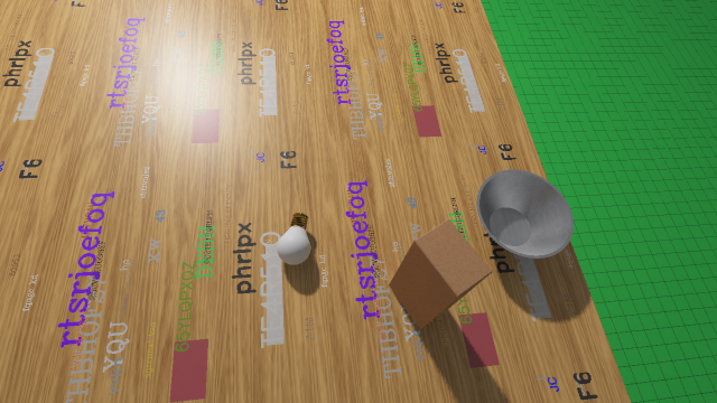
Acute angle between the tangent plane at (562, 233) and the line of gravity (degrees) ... 33
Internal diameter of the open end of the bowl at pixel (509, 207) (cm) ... 10.0
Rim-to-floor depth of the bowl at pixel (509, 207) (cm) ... 3.8
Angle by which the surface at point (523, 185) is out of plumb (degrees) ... 33
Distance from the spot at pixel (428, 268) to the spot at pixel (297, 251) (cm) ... 14.0
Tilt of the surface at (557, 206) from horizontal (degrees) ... 58
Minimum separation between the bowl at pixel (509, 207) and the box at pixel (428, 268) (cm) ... 6.7
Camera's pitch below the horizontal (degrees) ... 61
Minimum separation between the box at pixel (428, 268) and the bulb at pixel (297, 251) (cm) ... 8.8
